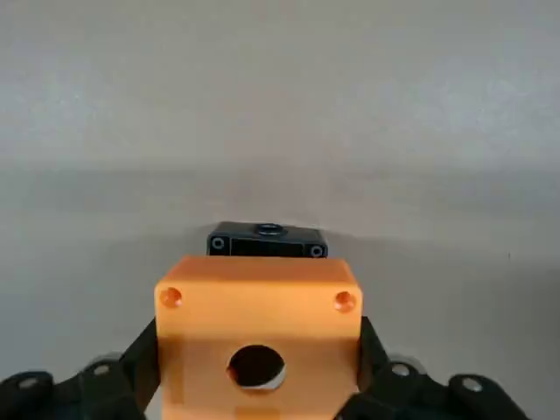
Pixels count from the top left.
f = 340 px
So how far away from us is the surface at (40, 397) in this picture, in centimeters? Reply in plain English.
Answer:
Depth: 9.2 centimeters.
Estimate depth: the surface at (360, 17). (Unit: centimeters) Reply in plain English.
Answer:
Depth: 20.2 centimeters.
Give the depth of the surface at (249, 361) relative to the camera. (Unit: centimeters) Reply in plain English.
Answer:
Close to 15.1 centimeters.
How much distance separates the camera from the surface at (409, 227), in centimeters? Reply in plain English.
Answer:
Roughly 22.6 centimeters.
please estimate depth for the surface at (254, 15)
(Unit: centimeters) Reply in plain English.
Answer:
Approximately 20.2 centimeters.
